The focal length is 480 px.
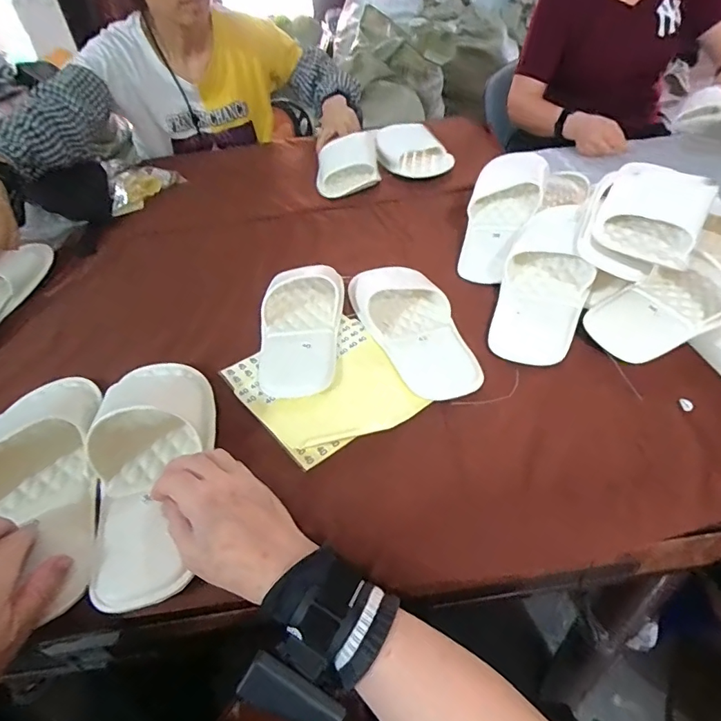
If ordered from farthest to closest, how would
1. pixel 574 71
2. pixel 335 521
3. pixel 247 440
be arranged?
pixel 574 71 > pixel 247 440 > pixel 335 521

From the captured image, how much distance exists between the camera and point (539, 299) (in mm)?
543

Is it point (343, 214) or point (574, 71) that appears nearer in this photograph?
point (343, 214)

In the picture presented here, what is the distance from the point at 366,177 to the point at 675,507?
0.673m

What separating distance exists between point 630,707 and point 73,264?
49.57 inches

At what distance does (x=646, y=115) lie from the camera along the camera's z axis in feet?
4.255

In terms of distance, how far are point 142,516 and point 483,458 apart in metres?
0.285

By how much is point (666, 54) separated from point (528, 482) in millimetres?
1366

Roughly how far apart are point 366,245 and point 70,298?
42.6 centimetres

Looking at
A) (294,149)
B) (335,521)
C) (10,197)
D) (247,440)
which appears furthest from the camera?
(294,149)

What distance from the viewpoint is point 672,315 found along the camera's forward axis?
0.509 meters

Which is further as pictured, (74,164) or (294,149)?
(294,149)

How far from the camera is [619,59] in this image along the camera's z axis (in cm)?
122.4

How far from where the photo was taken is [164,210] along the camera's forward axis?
856mm

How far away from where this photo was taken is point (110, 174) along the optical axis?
35.22 inches

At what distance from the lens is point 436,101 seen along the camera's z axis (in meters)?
2.036

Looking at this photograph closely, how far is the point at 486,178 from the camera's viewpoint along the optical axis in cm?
67.5

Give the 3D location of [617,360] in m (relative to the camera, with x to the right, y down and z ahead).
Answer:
(0.254, 0.000, 0.476)

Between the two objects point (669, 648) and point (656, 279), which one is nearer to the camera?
point (656, 279)

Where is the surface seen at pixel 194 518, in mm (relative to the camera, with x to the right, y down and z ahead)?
(-117, 111, 337)

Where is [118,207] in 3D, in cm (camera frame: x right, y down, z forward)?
(-41.7, -26.4, 82.7)

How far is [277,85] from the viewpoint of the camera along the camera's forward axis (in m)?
1.078

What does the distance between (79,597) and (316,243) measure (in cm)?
49.9
